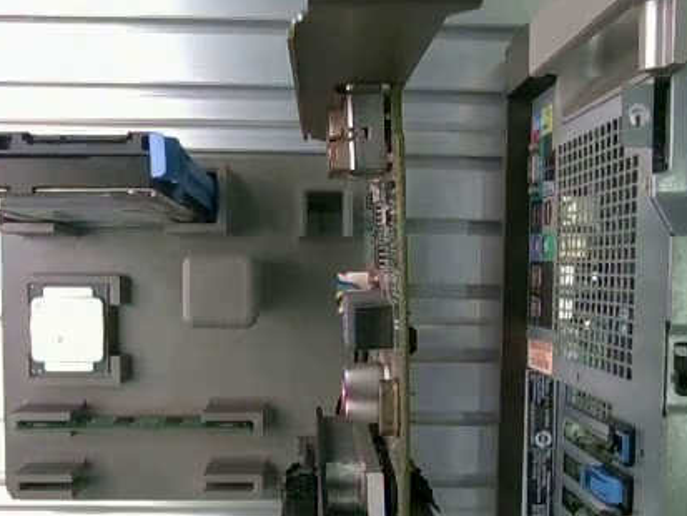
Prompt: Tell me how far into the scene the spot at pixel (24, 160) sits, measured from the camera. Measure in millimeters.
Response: 245 mm

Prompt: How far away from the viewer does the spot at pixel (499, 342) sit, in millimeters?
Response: 408 mm

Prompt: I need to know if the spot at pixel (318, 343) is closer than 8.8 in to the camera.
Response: No

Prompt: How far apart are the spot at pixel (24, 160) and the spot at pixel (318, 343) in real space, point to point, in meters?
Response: 0.206 m

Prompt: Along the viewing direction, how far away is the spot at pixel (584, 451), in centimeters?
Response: 34.5 cm

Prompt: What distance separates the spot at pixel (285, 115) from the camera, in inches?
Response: 16.0 in

